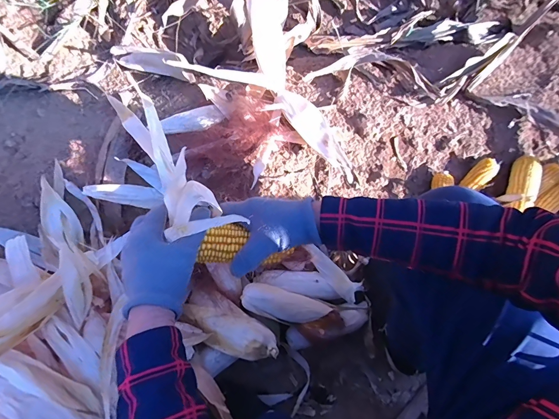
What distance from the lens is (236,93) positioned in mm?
650

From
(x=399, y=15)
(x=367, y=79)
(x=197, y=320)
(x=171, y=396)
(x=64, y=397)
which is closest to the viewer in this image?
(x=171, y=396)

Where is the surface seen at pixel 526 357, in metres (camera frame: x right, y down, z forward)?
(0.265, 0.158, 0.359)

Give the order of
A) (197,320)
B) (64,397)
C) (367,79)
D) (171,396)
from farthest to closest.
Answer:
(367,79)
(197,320)
(64,397)
(171,396)

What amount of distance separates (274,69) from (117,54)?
14.69 inches

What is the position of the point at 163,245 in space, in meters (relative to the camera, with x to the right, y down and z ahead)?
(-0.117, 0.035, 0.318)

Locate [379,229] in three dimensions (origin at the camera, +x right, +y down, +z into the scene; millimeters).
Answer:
(104, 19, 336)

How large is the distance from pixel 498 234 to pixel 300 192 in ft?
1.513

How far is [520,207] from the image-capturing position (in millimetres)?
707

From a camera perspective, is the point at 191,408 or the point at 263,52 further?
the point at 263,52

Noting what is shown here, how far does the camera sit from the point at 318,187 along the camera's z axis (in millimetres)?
742

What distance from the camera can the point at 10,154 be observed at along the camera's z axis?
635mm

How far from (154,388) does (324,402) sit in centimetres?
52.8

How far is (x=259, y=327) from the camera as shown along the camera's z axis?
0.607 meters

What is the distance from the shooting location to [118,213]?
0.643 meters

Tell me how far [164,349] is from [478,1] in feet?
3.826

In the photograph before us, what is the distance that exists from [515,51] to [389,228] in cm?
82.6

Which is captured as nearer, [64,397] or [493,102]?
[64,397]

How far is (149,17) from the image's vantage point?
0.764 metres

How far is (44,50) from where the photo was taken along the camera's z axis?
704mm

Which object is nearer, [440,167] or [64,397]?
[64,397]

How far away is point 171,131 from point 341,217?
1.482 feet

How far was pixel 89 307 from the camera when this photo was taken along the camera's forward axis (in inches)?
22.03
